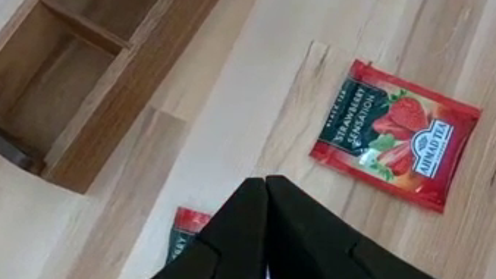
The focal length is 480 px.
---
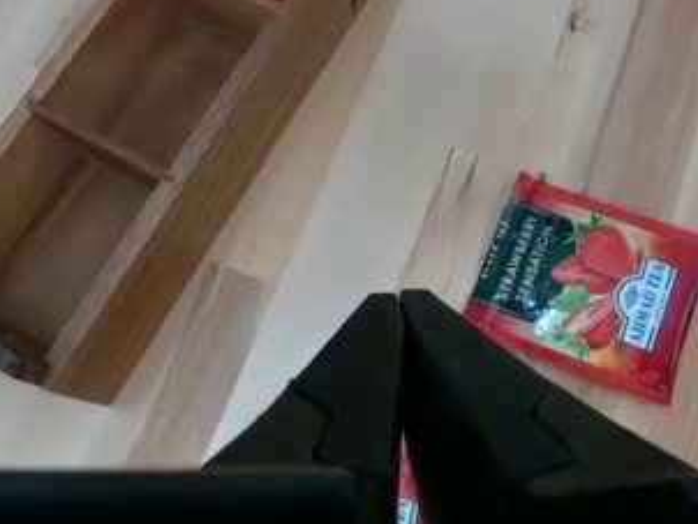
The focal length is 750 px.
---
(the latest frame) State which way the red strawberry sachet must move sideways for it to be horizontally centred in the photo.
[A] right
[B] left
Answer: B
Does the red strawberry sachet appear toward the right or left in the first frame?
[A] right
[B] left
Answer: A
